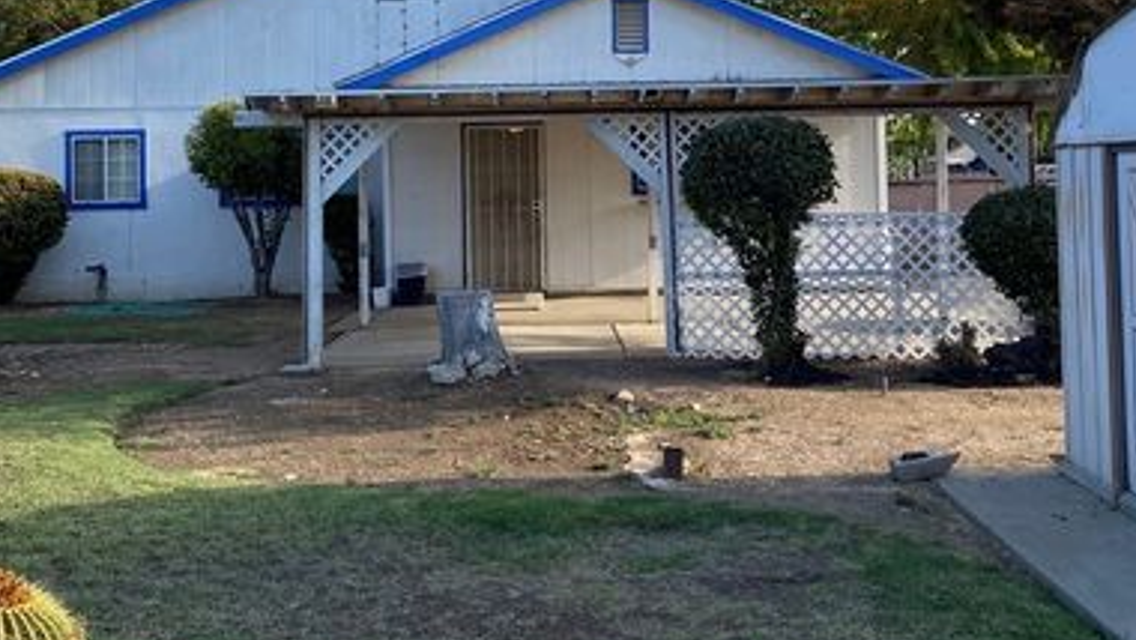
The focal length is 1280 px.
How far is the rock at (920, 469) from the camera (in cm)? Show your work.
Edges: (889, 465), (956, 464)
True size ≈ 38.1 cm
Apparent size = √((956 − 889)² + (465 − 464)²) = 67 px
Depth = focal length × true size / apparent size = 1280 × 38.1 / 67 = 727.9 cm
